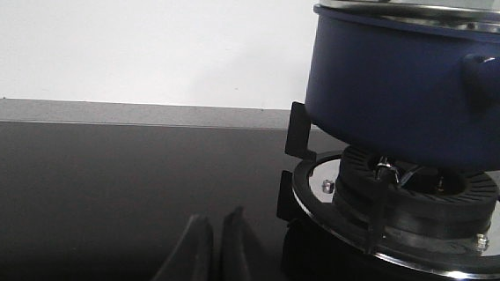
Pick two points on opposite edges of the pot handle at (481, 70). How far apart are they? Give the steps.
Physical span ≈ 2.4 cm
Endpoints: (481, 55), (481, 99)
Apparent span = 99 − 55 = 44 px
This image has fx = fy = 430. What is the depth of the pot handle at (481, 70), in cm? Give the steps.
Depth = focal length × physical span ÷ apparent span = 430 × 2.4 ÷ 44 = 23.5 cm
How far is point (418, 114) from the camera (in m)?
0.261
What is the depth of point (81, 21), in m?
0.520
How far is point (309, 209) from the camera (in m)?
0.312
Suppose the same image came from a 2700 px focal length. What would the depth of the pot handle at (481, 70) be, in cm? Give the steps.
Depth = focal length × physical span ÷ apparent span = 2700 × 2.4 ÷ 44 = 147.3 cm
